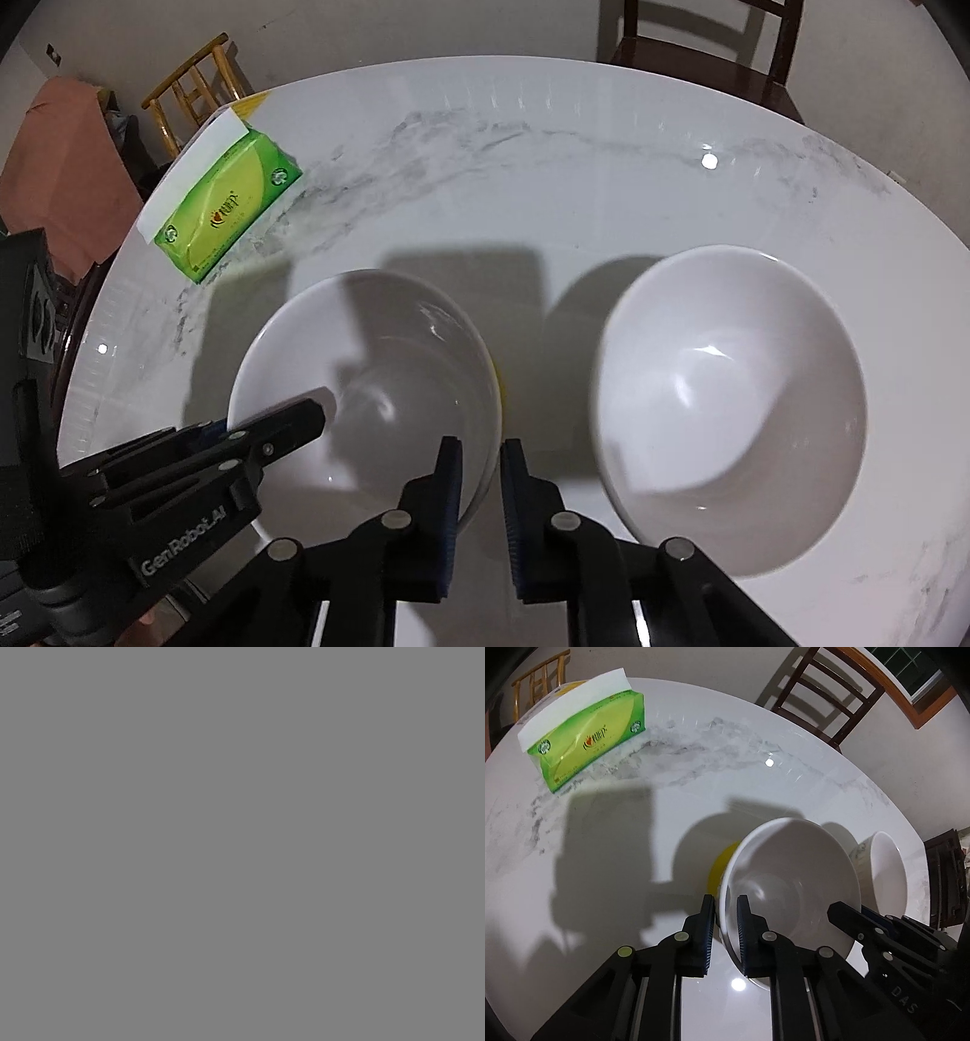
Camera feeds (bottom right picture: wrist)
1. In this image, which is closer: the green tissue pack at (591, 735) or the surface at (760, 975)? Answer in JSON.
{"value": "surface at (760, 975)"}
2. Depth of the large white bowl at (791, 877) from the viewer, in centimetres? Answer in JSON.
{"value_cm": 15.7}
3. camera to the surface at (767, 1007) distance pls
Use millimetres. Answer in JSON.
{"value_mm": 132}
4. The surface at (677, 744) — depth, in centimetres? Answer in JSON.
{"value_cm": 18.9}
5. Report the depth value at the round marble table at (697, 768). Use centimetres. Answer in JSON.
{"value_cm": 18.6}
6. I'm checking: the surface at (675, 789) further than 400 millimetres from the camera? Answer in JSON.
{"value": false}
